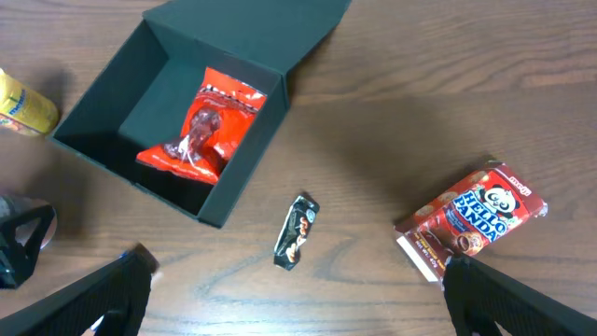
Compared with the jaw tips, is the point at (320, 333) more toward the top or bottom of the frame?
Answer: bottom
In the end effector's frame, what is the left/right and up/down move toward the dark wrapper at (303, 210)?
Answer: right by 0.8 centimetres; down by 11.9 centimetres
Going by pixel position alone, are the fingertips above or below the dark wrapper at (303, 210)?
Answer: below
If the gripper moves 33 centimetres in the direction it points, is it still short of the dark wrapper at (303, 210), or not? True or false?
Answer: false
